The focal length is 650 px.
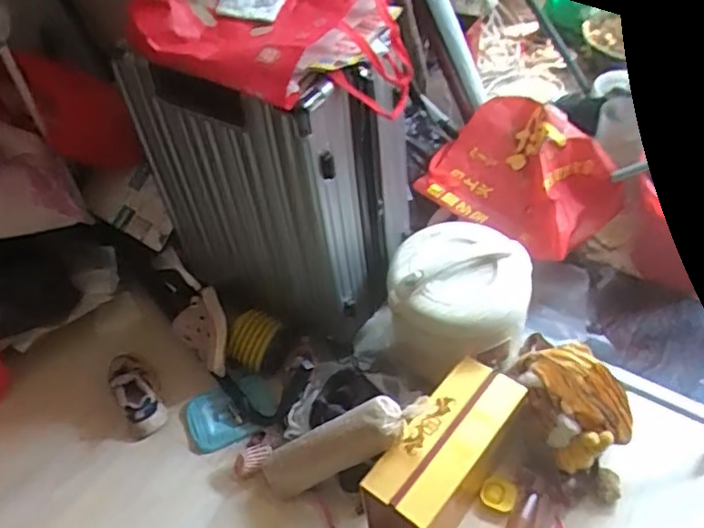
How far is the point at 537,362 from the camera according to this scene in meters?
1.157

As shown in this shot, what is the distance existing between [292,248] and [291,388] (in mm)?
277

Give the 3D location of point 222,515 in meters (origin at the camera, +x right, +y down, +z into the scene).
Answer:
(-0.235, 0.455, 1.176)

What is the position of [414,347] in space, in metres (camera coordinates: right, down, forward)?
(0.116, 0.155, 1.209)

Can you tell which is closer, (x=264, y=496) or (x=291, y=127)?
(x=291, y=127)

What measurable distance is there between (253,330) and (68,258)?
18.90 inches

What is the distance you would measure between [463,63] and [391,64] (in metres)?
0.685

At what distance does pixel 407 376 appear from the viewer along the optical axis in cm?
123.4

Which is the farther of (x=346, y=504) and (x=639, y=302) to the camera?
(x=639, y=302)

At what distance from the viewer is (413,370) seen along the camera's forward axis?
122.5 cm

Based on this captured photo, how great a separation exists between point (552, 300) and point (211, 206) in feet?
2.455

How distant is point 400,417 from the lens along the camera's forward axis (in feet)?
3.366

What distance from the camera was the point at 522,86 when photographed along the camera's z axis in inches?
75.91

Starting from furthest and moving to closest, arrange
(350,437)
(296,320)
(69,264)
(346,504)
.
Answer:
(69,264), (296,320), (346,504), (350,437)

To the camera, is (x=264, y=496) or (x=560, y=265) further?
(x=560, y=265)

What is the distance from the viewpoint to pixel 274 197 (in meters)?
1.180

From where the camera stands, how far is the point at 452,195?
1459 millimetres

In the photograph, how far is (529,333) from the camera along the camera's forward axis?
1.331 m

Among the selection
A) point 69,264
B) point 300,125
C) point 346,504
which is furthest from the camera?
point 69,264

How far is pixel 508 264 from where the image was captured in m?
1.181

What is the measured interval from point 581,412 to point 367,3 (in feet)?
2.428

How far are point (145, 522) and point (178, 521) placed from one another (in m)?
0.061

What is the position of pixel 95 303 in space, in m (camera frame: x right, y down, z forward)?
(-0.599, 0.093, 1.520)
